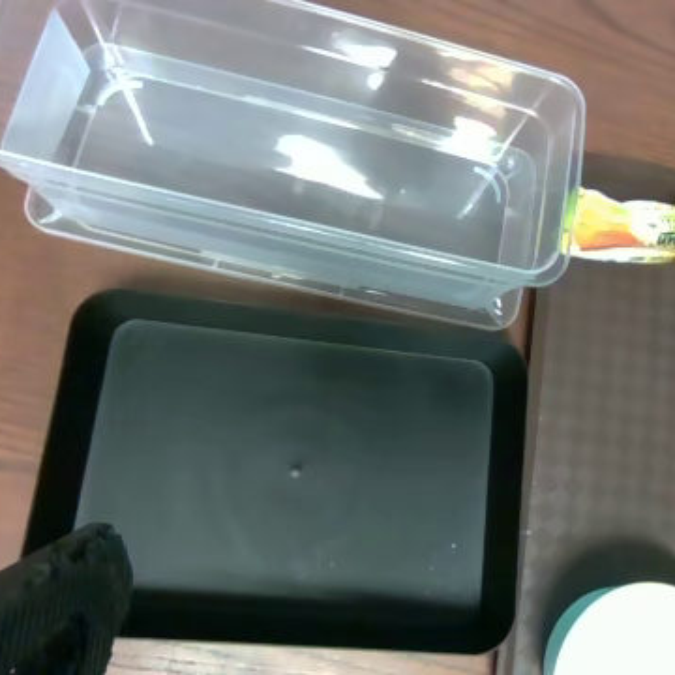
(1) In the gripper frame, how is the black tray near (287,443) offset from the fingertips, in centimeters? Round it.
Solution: 8 centimeters to the left, 16 centimeters down, 24 centimeters forward
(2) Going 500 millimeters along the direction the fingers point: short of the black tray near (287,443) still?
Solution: no
